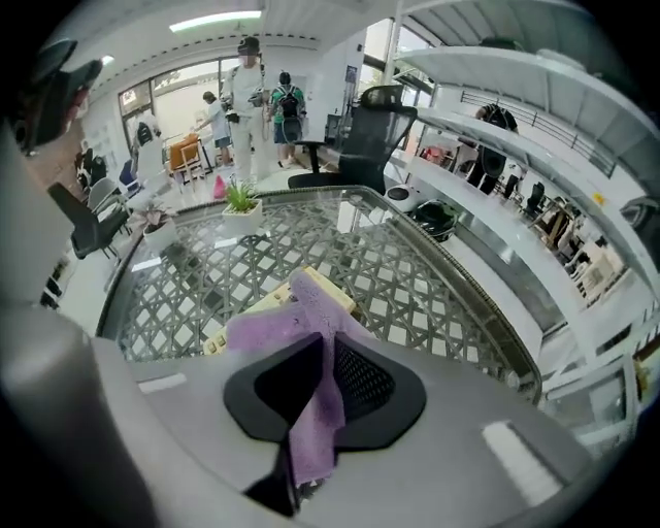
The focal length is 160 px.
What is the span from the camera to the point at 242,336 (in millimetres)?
117

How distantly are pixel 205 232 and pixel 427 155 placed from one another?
5.449 m

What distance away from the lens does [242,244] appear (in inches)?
9.85

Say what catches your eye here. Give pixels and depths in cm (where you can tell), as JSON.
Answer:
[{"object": "cloth", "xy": [329, 384]}, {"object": "calculator", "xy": [262, 302], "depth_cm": 15.5}]

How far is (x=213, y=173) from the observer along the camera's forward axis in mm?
2358

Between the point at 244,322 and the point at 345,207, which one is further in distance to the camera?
the point at 345,207

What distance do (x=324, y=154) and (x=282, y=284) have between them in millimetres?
3273

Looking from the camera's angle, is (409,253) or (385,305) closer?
(385,305)

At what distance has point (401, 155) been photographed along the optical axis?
114.2cm

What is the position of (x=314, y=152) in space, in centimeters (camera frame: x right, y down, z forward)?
(-12.5, -77.6, 100.0)

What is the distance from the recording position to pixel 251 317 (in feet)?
0.407

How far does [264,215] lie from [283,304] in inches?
9.26

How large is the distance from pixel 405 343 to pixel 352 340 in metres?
0.114

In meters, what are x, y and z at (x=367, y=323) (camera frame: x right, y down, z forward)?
(0.044, 0.079, 0.179)

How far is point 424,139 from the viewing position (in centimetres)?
121.6

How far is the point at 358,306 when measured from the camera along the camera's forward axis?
0.194m

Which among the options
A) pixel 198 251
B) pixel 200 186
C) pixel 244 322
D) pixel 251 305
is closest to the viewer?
pixel 244 322

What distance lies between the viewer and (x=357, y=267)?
0.241 meters
